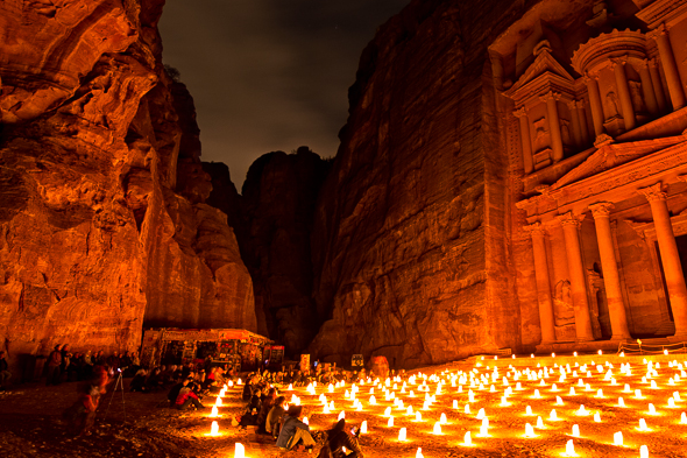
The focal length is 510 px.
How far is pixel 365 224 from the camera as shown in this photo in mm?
33268

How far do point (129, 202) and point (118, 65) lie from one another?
18.3ft

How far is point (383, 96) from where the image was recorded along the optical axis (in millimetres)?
35931

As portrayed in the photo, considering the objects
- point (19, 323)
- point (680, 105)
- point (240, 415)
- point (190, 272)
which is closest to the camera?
point (240, 415)

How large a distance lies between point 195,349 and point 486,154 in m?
16.6

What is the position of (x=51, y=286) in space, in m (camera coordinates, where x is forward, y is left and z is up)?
(17.19, 8.57, -1.56)

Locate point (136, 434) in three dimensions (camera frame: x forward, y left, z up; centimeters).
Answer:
(886, 306, -306)

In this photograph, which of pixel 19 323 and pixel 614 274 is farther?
pixel 614 274

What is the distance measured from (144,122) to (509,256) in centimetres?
1930

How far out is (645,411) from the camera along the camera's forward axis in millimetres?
8442

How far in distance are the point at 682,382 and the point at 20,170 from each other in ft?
61.9

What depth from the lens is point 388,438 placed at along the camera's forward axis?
8156mm

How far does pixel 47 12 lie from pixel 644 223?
82.5ft

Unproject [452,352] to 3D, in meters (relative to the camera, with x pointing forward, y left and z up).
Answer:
(23.17, -5.00, -5.39)

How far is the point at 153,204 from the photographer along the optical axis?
2545 cm

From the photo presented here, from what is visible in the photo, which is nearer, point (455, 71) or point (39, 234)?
point (39, 234)

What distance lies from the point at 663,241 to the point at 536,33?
13815mm

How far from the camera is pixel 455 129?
26.8 metres

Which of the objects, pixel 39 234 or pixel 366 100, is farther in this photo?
pixel 366 100

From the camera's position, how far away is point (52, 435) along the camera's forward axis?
27.6 feet

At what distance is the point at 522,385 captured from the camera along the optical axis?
569 inches

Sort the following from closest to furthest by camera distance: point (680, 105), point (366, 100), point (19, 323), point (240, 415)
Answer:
point (240, 415)
point (19, 323)
point (680, 105)
point (366, 100)

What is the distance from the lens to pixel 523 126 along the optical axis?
26211 millimetres
